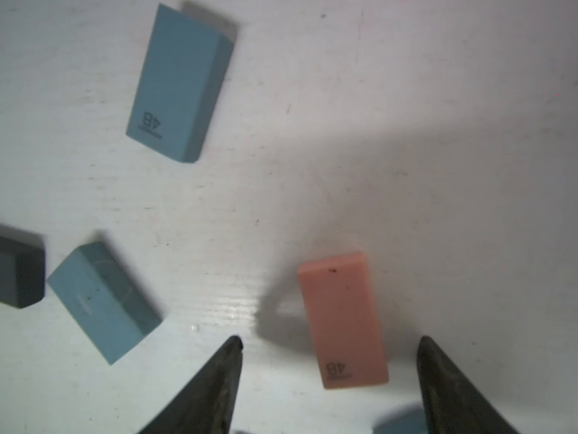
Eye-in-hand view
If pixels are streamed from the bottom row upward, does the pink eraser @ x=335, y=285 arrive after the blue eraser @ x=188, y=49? no
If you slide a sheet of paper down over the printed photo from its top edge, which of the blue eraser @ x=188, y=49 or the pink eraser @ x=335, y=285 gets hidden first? the blue eraser
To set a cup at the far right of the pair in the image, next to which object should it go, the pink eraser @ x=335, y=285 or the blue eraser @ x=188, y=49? the pink eraser
